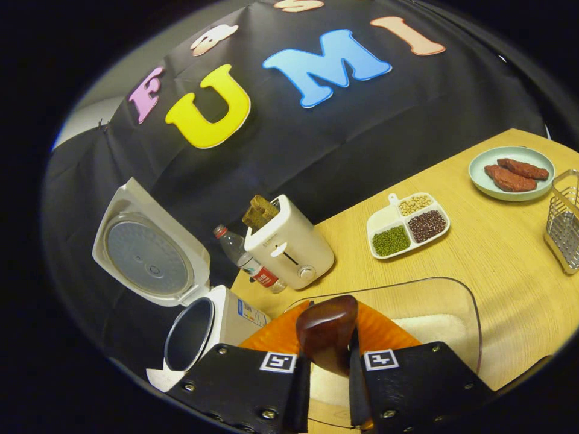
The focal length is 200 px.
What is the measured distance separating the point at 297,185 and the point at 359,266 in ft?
1.221

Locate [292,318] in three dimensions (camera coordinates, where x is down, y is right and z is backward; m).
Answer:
(0.073, -0.001, -0.108)

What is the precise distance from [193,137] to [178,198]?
0.958 ft

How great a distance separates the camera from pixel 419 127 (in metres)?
0.422

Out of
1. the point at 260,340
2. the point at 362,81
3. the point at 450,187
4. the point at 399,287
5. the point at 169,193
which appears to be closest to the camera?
the point at 260,340

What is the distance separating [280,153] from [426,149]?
0.456m

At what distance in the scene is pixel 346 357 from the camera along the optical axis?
7.3 cm

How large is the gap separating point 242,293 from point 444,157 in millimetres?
817

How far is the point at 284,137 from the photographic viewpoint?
0.548 meters

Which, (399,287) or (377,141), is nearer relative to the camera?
(399,287)

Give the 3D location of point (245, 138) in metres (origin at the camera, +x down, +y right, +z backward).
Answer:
(-0.281, -0.151, -0.571)

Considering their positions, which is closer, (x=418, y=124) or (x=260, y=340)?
(x=260, y=340)

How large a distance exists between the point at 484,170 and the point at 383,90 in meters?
0.374

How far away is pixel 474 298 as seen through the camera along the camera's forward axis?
0.130 m

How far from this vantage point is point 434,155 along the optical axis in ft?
1.482

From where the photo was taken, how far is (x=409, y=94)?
14.86 inches

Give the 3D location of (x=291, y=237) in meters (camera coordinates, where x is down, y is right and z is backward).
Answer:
(0.042, 0.002, -0.347)

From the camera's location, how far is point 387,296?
23.3cm

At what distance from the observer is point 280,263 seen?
0.361 meters

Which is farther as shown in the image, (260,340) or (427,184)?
(427,184)

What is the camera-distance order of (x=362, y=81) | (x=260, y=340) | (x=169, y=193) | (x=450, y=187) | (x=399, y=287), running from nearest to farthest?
(x=260, y=340) < (x=399, y=287) < (x=450, y=187) < (x=362, y=81) < (x=169, y=193)

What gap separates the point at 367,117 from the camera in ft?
1.502

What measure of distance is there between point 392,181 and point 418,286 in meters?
0.432
